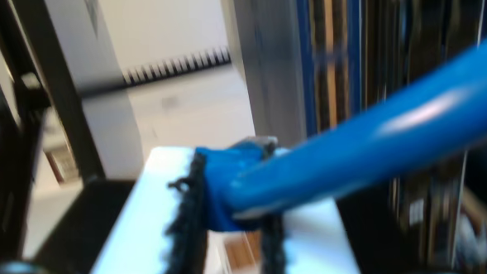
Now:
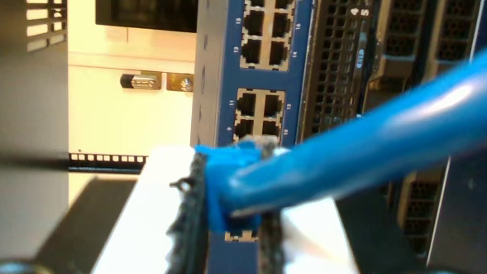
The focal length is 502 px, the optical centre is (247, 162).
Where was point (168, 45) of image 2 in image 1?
out of view
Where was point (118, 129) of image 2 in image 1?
[115, 26]
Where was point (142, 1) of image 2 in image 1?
out of view
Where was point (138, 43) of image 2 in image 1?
out of view
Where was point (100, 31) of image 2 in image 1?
out of view
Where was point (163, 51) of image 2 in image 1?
out of view
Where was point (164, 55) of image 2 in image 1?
out of view
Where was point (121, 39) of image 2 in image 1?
out of view
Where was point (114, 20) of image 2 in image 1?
out of view
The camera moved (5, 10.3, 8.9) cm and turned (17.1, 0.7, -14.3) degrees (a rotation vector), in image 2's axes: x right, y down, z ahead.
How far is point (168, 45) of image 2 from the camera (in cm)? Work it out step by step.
Match in image 1: out of view, so can't triangulate
Estimated depth ~ 236.9 cm
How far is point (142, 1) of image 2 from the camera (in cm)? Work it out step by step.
Match in image 1: out of view, so can't triangulate
Estimated depth ~ 224.7 cm
